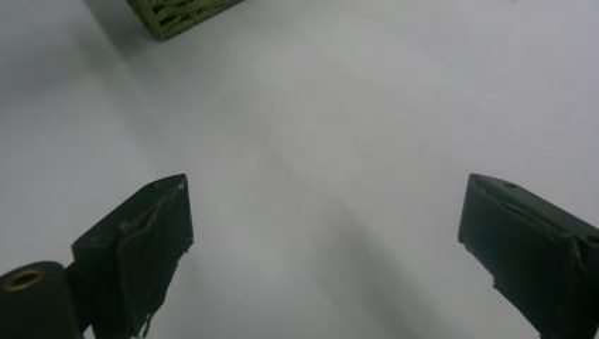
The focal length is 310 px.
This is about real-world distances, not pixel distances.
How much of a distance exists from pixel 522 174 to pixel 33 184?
28.1cm

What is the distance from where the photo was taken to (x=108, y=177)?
0.18 metres

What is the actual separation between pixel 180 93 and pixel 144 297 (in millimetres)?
172

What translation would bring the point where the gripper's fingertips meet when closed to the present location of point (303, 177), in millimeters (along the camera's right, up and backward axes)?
(-6, 4, -59)

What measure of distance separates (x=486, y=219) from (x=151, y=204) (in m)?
0.09

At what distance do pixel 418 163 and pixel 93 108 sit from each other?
0.711 feet

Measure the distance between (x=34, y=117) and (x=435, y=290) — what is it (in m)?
0.27

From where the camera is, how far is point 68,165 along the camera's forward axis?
7.51 inches

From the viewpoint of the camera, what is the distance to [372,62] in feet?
0.69

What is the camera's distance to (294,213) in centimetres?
16.1

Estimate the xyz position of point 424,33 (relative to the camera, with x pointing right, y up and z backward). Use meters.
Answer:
(0.091, 0.099, -0.220)

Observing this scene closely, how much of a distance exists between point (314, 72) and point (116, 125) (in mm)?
137

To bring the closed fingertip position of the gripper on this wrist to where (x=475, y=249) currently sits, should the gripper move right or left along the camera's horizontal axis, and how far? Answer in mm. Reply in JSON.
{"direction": "right", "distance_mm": 41}

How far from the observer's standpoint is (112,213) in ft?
0.23

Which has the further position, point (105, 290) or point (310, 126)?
point (310, 126)

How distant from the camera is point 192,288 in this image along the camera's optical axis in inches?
5.83

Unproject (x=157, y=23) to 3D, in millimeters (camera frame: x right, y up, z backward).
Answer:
(-105, 110, -227)

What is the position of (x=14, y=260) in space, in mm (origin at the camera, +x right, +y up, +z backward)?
(-153, -49, -165)

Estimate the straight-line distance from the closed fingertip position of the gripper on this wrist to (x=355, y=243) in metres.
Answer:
0.05

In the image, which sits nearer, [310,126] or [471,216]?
[471,216]

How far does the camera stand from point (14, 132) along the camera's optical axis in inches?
8.18

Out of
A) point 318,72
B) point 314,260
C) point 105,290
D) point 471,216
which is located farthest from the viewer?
point 318,72

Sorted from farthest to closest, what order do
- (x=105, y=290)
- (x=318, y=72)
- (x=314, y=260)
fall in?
(x=318, y=72) → (x=314, y=260) → (x=105, y=290)

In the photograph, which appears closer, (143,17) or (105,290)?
(105,290)

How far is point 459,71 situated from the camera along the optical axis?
0.653 feet

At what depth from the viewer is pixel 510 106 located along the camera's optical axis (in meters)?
0.18

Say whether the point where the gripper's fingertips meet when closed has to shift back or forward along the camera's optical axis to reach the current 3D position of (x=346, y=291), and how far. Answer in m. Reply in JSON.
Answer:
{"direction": "forward", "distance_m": 0.028}
